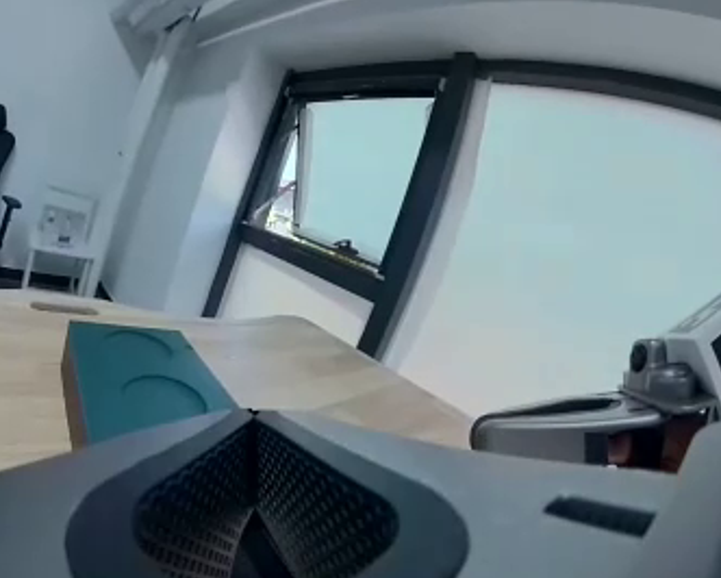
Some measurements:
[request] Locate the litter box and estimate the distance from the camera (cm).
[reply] litter box not found
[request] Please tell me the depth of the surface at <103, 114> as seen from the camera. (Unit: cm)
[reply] approx. 154.3cm
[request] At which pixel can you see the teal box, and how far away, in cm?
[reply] <142, 377>, 26.9cm
